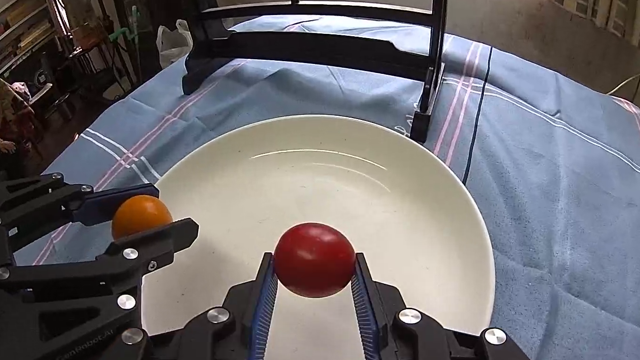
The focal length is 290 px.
What's the minimum gripper opening that fits around the red tomato located at column 313, row 257? Answer: 3 cm
How far away from the viewer does the red tomato located at column 313, row 257 sit? Answer: 10 cm
